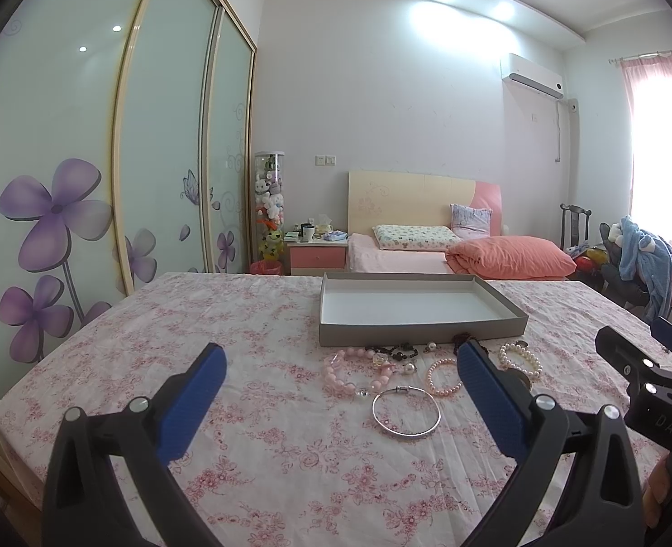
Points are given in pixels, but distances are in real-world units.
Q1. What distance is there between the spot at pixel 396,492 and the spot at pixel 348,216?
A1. 227.0 cm

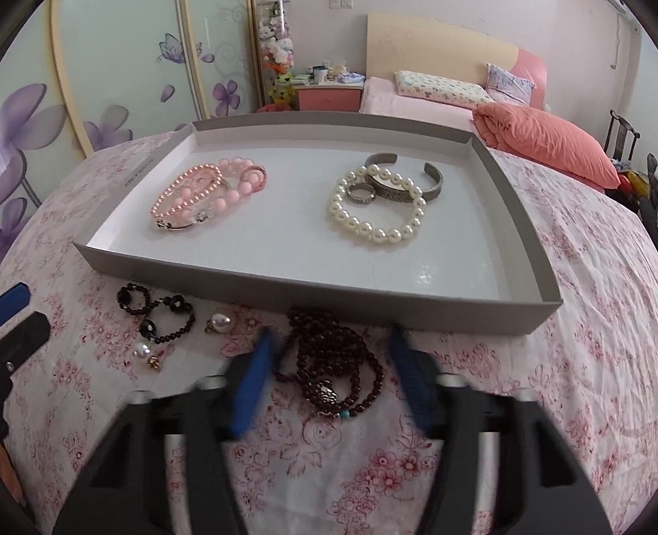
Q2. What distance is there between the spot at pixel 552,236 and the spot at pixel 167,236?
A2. 32.3 cm

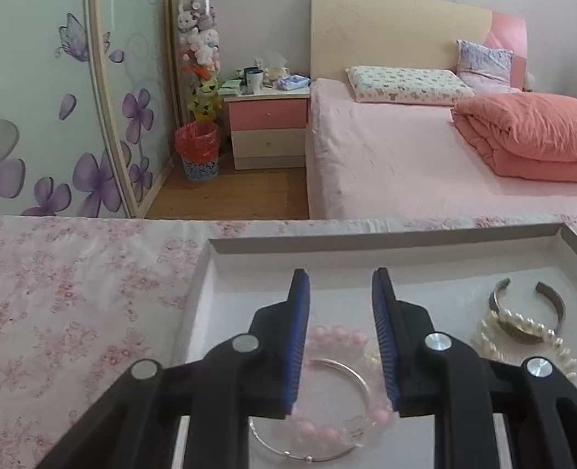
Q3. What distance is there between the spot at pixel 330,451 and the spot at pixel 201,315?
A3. 12.2 cm

